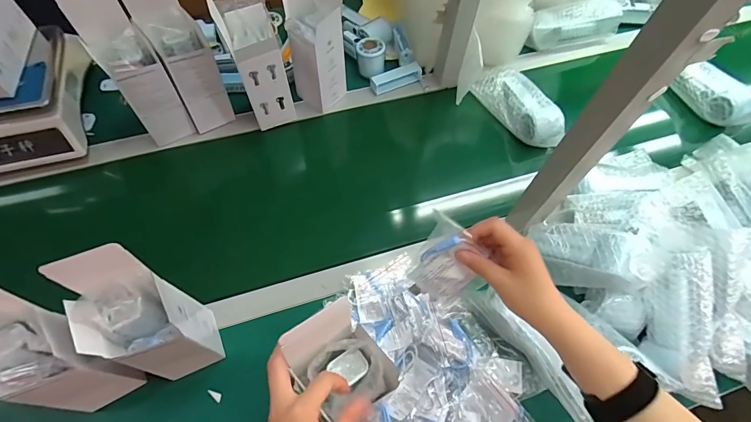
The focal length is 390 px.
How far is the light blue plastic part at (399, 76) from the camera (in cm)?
77.6
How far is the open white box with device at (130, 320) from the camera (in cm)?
44.0
